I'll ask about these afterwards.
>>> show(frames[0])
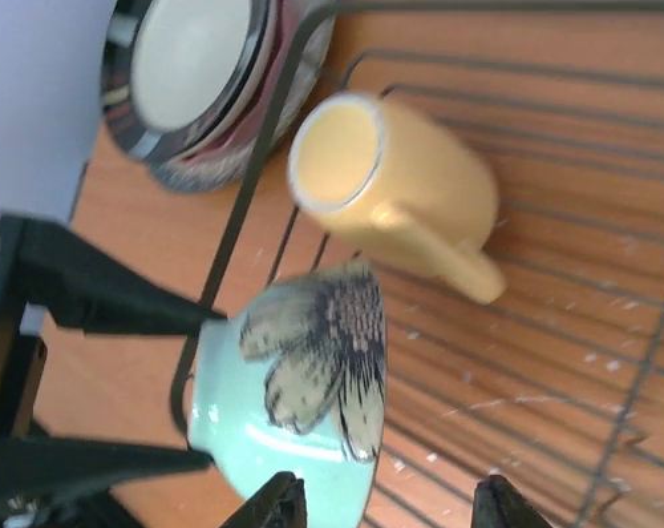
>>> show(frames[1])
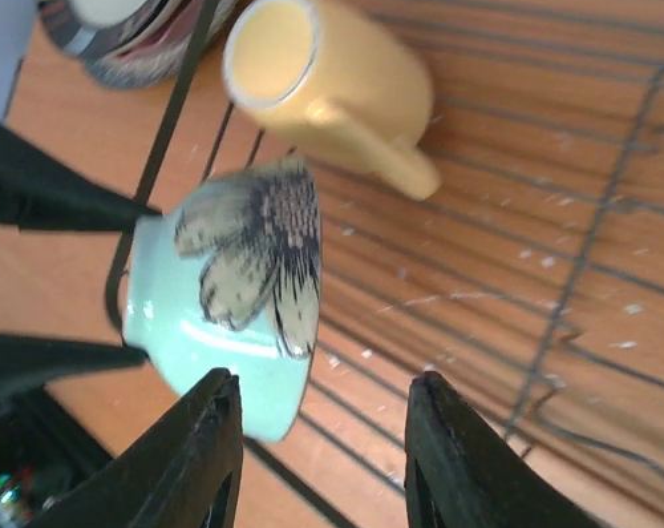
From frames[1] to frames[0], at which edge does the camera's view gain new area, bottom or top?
top
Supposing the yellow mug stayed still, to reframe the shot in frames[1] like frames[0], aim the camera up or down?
up
